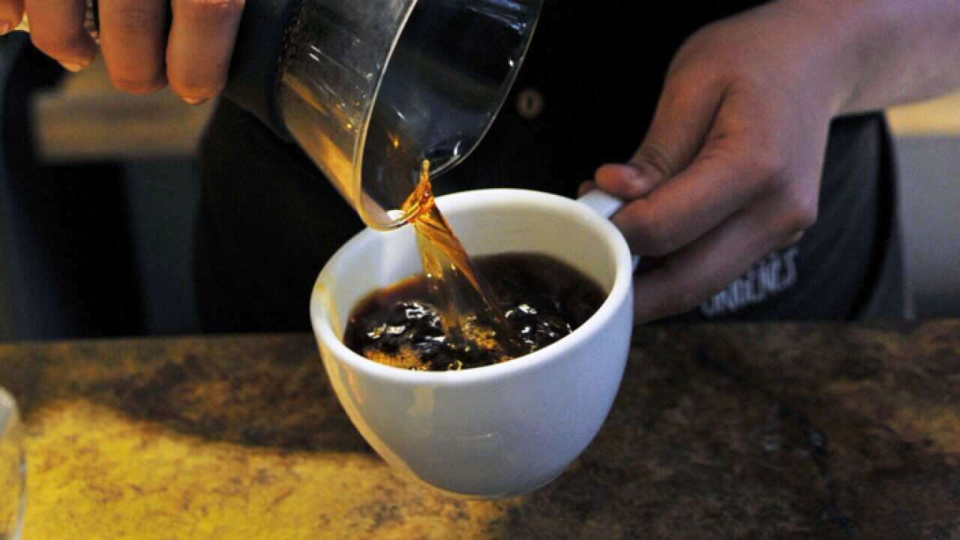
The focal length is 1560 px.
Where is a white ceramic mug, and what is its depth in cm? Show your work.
Pixel: (489, 400)
Endpoints: (379, 451), (618, 204)
Span in the image = sqrt((618 - 379)^2 + (451 - 204)^2) = 344 px
True span: about 10.2 cm
Distance from the camera = focal length * true span / span in the image = 1560 * 10.2 / 344 = 46.3 cm
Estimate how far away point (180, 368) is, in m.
0.581
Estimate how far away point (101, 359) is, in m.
0.587
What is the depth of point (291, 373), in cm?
57.4
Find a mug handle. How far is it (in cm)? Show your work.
Pixel: (605, 208)
Endpoints: (592, 190), (640, 262)
Span in the image = sqrt((640 - 592)^2 + (262 - 190)^2) = 87 px
True span: about 2.9 cm
Distance from the camera = focal length * true span / span in the image = 1560 * 2.9 / 87 = 52.0 cm
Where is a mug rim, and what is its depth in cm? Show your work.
Pixel: (503, 367)
Endpoints: (322, 341), (627, 252)
Span in the image = sqrt((627 - 322)^2 + (341 - 252)^2) = 318 px
True span: about 9.4 cm
Distance from the camera = focal length * true span / span in the image = 1560 * 9.4 / 318 = 46.1 cm
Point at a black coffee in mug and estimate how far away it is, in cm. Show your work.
Pixel: (476, 344)
Endpoints: (343, 342), (603, 290)
Span in the image = sqrt((603 - 343)^2 + (342 - 290)^2) = 265 px
True span: about 8.4 cm
Distance from the camera = focal length * true span / span in the image = 1560 * 8.4 / 265 = 49.4 cm
